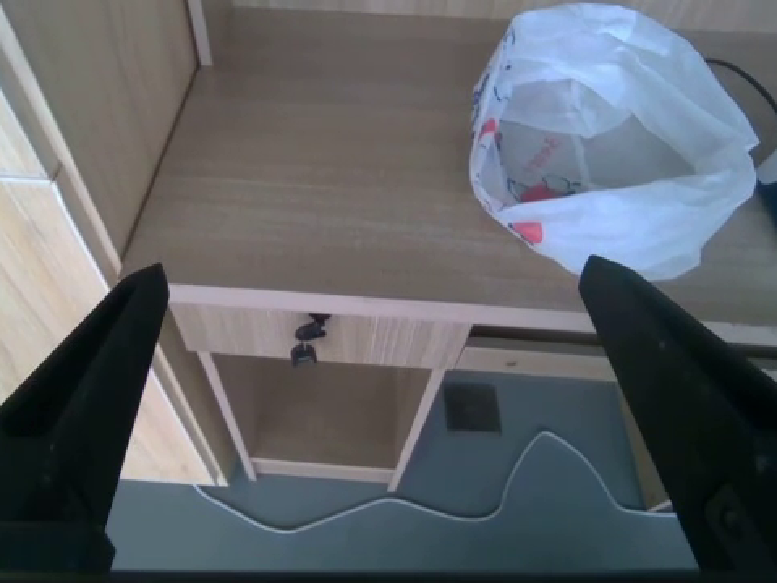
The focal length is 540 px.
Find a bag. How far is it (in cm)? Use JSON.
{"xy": [607, 138], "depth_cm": 56.9}
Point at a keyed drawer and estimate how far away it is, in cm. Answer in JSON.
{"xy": [314, 337], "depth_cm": 49.8}
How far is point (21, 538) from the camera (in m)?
0.07
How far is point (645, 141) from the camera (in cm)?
56.5
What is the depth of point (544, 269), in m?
0.48
